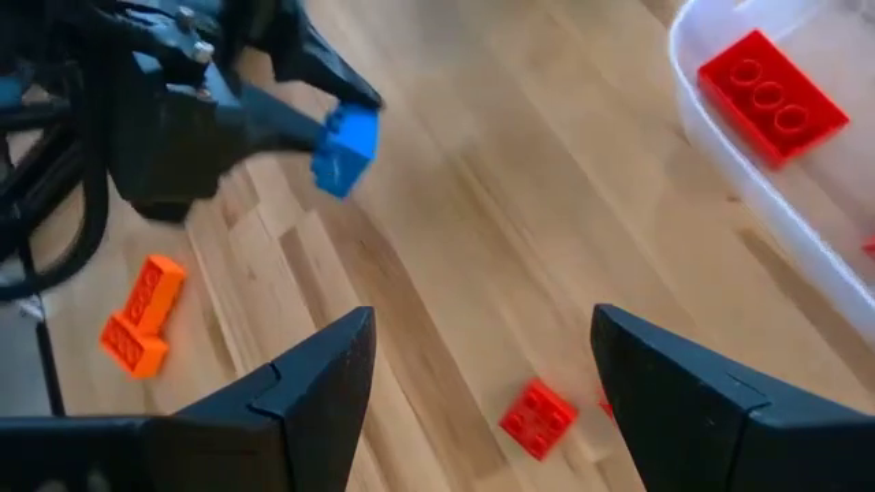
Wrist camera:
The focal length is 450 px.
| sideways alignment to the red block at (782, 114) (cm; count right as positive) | +15.1 |
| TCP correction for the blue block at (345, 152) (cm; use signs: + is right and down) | [-6.3, -2.1] |
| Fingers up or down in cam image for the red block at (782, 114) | up |
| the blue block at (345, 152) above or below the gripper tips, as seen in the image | above |
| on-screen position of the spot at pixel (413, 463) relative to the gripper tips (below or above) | below |
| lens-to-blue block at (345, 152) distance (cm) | 23.1 |
